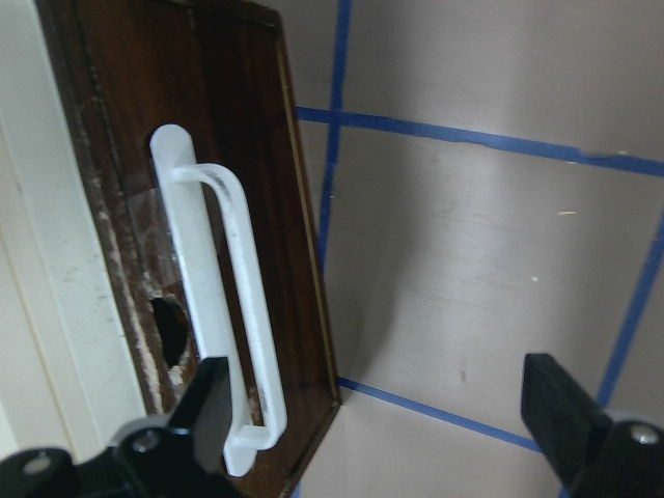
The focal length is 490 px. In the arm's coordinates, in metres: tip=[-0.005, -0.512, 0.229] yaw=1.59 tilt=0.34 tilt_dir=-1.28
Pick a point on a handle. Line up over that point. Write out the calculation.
Handle: pixel (181, 176)
Where the gripper would land: (459, 214)
Error right in the picture ~ -0.115 m
Error up in the picture ~ 0.049 m
Picture right, in the arm's axes = (cos(yaw), sin(yaw)) = (cos(1.59), sin(1.59)) = (-0.019, 1.000)
Picture up, in the arm's axes = (-sin(yaw), cos(yaw)) = (-1.000, -0.019)
Move = error right * picture right + error up * picture up = -0.115 * (-0.019, 1.000) + 0.049 * (-1.000, -0.019) = (-0.047, -0.116) m
New position = tip + move = (-0.005, -0.512) + (-0.047, -0.116) = (-0.052, -0.628) m
Distance to move = sqrt((-0.047)**2 + (-0.116)**2) = 0.125 m
Lined up before moving (within 0.02 m)? 0.125 >= 0.02, so no
